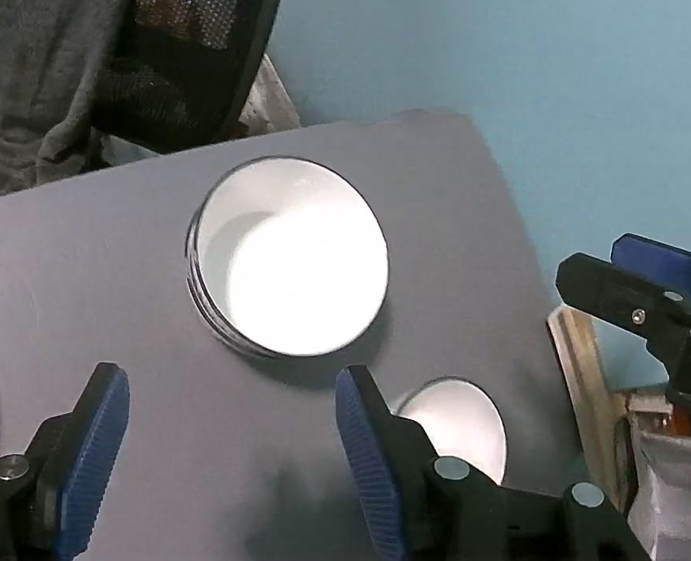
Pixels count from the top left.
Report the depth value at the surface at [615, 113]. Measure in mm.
The camera is 339mm from the surface at [615, 113].
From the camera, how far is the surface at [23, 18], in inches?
Roughly 11.1in.
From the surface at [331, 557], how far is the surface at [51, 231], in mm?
Roughly 274mm in a straight line.
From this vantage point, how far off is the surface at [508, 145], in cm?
Roughly 44.2cm.
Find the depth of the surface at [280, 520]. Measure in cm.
27.6cm, roughly.
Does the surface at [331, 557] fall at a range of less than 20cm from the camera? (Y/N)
N.
